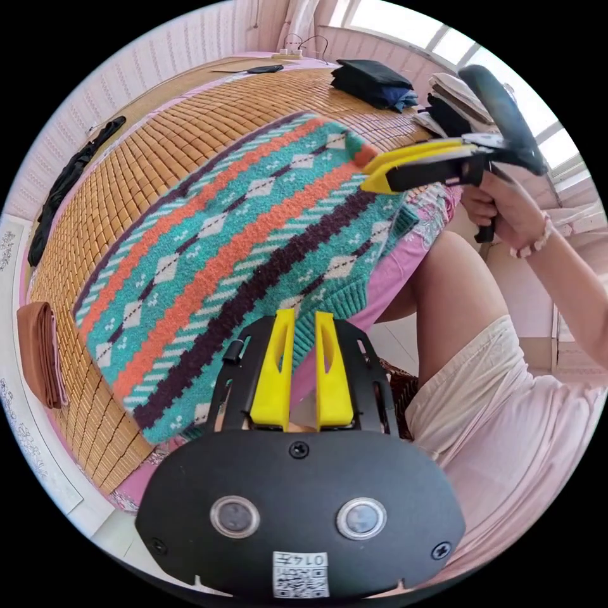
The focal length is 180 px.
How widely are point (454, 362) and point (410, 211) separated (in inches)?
10.14

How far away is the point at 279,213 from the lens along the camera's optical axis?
198 mm

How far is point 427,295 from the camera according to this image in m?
0.319

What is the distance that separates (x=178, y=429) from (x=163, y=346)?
0.367ft

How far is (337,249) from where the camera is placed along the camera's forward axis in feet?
0.707

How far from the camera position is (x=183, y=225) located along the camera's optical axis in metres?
0.177

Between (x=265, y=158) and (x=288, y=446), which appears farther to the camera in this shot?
(x=265, y=158)

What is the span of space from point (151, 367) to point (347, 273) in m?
0.274

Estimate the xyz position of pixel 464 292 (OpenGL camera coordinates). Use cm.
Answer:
(28.9, 3.1, -24.5)

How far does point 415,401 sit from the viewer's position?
257 millimetres

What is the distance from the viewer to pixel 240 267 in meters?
0.189

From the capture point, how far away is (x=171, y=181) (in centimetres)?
23.6

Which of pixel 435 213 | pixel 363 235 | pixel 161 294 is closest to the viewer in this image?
pixel 161 294

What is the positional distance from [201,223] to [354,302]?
0.711 ft

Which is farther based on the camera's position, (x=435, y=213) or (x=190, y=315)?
(x=435, y=213)

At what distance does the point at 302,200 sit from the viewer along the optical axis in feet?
0.675

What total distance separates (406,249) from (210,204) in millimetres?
322

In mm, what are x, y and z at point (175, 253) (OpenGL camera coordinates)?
(-154, 67, -173)

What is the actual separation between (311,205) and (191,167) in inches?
11.15

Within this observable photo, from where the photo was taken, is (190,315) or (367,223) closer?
(190,315)

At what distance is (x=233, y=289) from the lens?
0.619 feet

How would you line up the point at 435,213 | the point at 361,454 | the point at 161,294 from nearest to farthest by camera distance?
the point at 361,454 → the point at 161,294 → the point at 435,213

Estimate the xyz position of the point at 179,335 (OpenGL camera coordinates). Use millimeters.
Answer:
(-145, -30, -174)
